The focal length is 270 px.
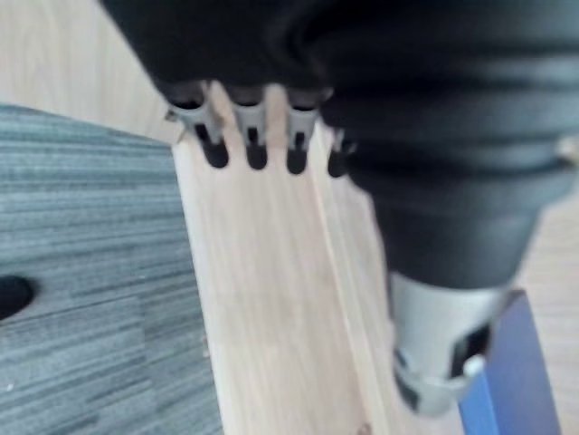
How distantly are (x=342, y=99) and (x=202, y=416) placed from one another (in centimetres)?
68.7

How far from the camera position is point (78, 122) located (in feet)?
1.719

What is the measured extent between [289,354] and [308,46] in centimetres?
66.2

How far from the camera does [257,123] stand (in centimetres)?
14.4

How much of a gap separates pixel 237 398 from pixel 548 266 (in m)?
0.586

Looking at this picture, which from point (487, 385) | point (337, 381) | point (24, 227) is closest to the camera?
point (487, 385)

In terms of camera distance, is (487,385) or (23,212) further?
(23,212)

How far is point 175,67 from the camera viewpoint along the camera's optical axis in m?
0.073

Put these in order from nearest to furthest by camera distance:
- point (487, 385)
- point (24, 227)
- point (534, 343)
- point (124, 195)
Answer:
point (487, 385)
point (534, 343)
point (24, 227)
point (124, 195)

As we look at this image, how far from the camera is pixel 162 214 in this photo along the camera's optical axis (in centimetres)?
58.5

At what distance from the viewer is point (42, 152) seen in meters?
0.486

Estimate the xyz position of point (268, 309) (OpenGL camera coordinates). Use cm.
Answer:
(-6.6, -19.6, -61.4)

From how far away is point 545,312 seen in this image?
41.1cm

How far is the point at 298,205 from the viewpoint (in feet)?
2.337

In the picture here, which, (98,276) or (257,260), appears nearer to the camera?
(98,276)

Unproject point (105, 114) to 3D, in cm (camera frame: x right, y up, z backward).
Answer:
(-32.7, 18.2, -46.8)

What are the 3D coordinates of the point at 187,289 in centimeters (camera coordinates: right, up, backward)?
(-23.6, -14.4, -58.7)

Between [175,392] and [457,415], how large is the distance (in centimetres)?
49.3

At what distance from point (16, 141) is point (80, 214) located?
6.07 inches

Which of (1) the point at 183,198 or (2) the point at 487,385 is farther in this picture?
(1) the point at 183,198

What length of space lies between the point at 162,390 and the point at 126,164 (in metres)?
0.451

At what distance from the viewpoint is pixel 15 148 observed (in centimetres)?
46.5

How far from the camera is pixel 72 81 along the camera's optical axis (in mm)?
387
